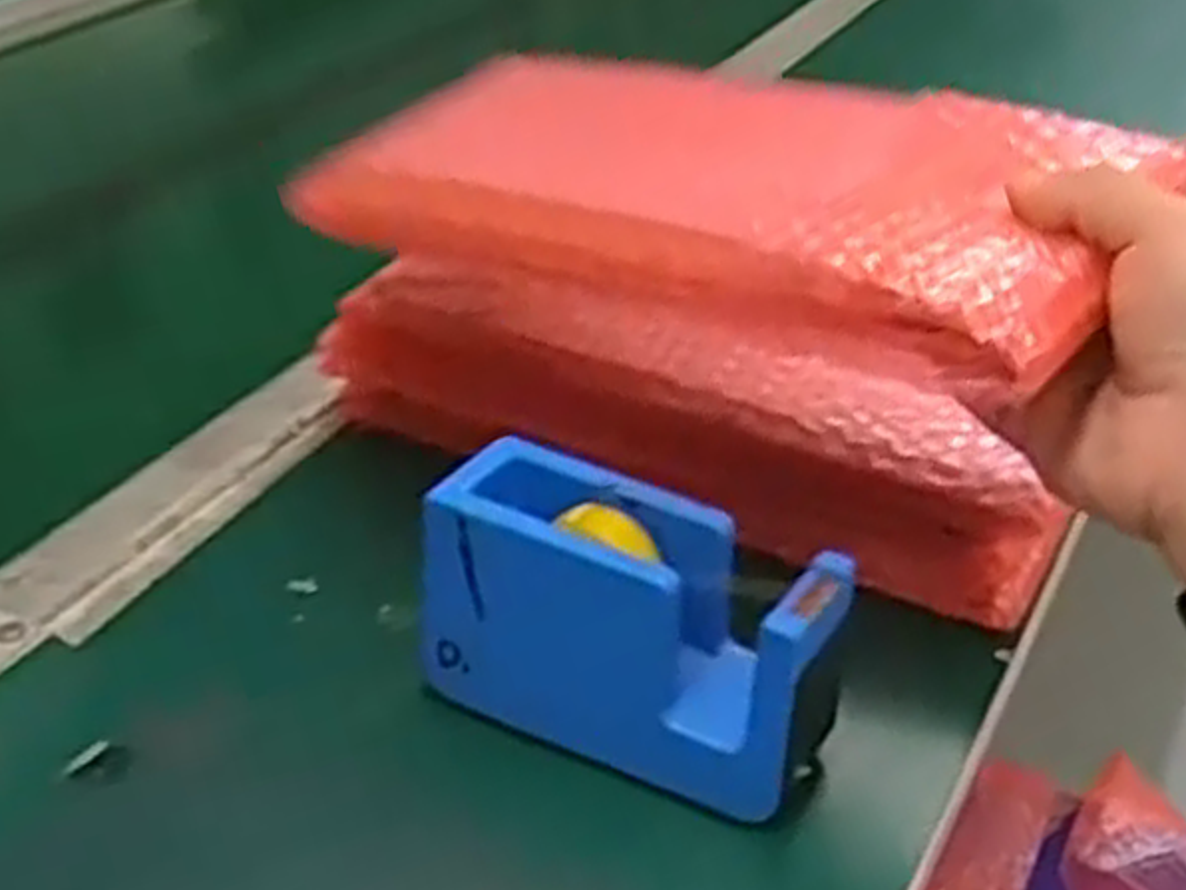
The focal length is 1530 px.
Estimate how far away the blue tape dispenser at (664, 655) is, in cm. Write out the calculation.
Endpoints: (422, 552), (838, 704)
True size: about 13.8 cm
Apparent size = sqrt((838 - 422)^2 + (704 - 552)^2) = 443 px
Depth = focal length * true size / apparent size = 1530 * 13.8 / 443 = 47.7 cm
